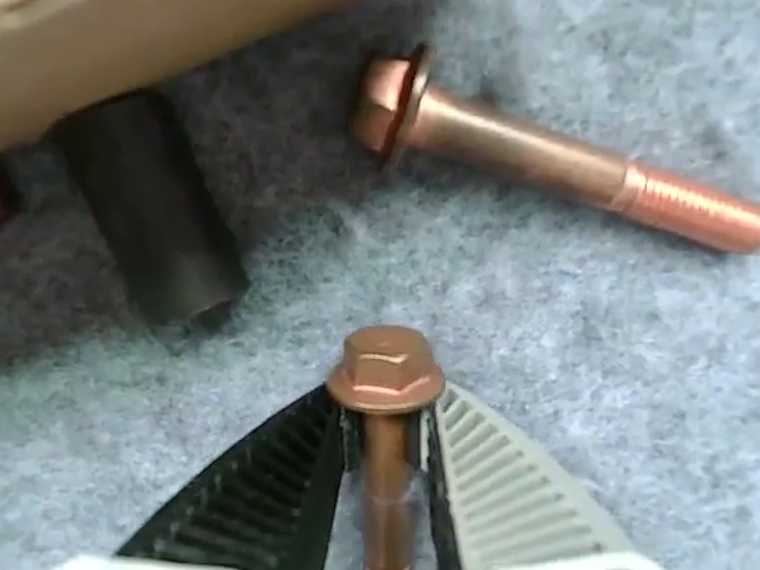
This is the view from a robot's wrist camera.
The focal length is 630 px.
1. The loose bolt at x=555, y=155 to the copper bolt at x=386, y=377, how far? Tell me briefly.
~44 mm
2. What's the black sleeve's width? Tell me briefly.
Somewhere near 16 mm.
3. Tell me the actual length of the black sleeve. Tell me briefly.
Around 38 mm, longest side.
4. What depth does the camera see the black sleeve at? Tell me briefly.
87 mm or so.
